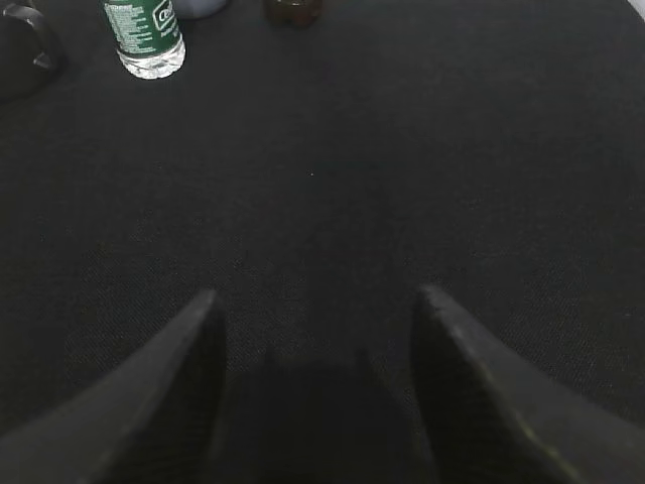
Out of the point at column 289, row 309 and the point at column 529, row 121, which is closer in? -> The point at column 289, row 309 is closer.
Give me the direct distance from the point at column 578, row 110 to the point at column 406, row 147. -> I get 125 mm.
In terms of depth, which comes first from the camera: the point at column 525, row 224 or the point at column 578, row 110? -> the point at column 525, row 224
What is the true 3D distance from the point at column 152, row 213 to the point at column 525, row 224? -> About 232 mm apart.
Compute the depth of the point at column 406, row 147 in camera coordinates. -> Estimated at 340 mm.
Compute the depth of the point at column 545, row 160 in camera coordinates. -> Somewhere near 324 mm.
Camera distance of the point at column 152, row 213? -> Around 319 mm.
